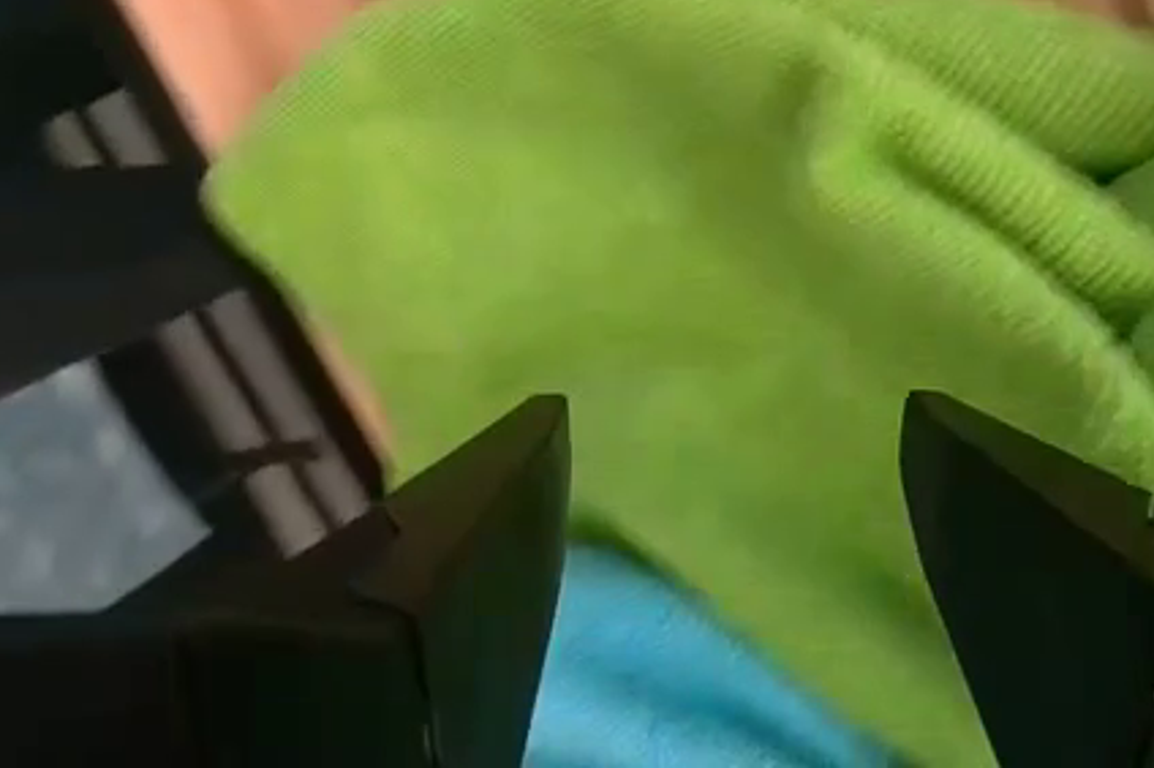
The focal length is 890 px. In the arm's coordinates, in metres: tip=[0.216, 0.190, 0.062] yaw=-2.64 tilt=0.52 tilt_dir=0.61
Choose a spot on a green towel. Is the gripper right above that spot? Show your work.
Green towel: at (869, 142)
Where the gripper would land: (873, 285)
Offset right in the image ≈ -0.003 m
Offset up in the image ≈ 0.023 m
Image right, in the arm's axes = (cos(yaw), sin(yaw)) = (cos(-2.64), sin(-2.64)) = (-0.877, -0.481)
Image up, in the arm's axes = (-sin(yaw), cos(yaw)) = (0.481, -0.877)
Move = offset right * image right + offset up * image up = -0.003 * (-0.877, -0.481) + 0.023 * (0.481, -0.877) = (0.014, -0.019) m
Target = tip + move = (0.216, 0.190) + (0.014, -0.019) = (0.230, 0.171) m
Length of the move = sqrt(0.014^2 + (-0.019)^2) = 0.024 m
Lined up (within 0.02 m)? 0.024 >= 0.02, so no
